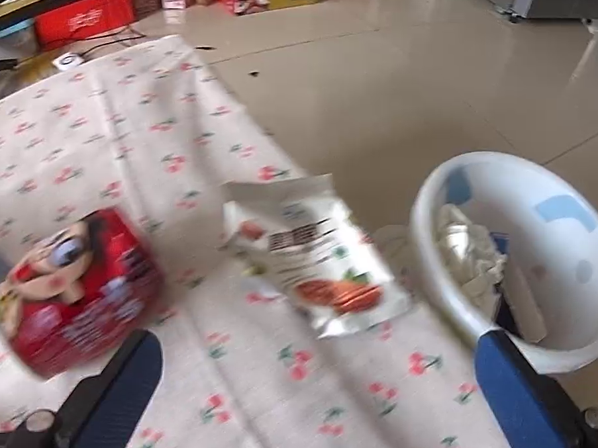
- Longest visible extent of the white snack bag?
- I'd guess 9.9 cm.
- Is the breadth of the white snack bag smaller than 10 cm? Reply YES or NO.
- YES
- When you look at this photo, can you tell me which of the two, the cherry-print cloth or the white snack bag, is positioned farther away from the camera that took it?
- The white snack bag is farther.
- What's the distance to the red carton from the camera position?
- It's roughly 15.6 cm from the lens.
